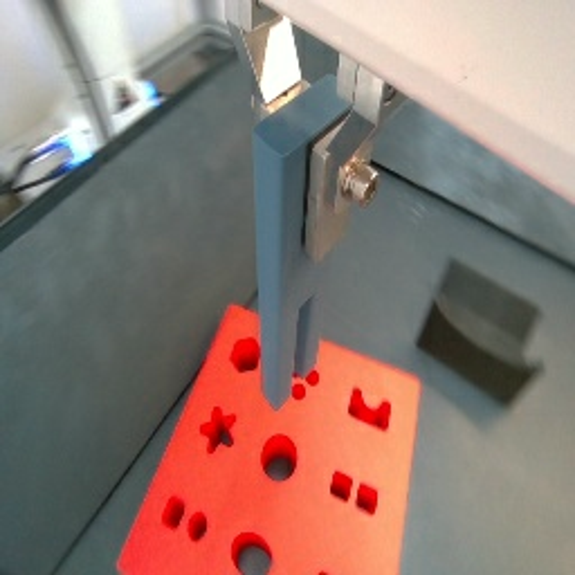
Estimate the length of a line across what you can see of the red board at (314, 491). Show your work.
True size ≈ 22.7 cm
Edge pixels: (174, 437), (402, 526)
Size in pixels = √((402 - 174)² + (526 - 437)²) = 245 px
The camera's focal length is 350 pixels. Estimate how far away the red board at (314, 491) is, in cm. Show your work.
Distance from the camera = focal length · true size / size in pixels = 350 · 22.7 / 245 = 32.4 cm
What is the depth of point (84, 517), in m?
0.359
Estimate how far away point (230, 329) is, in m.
0.418
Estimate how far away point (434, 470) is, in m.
0.386
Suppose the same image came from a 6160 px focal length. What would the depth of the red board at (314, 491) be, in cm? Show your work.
Distance from the camera = focal length · true size / size in pixels = 6160 · 22.7 / 245 = 570.7 cm
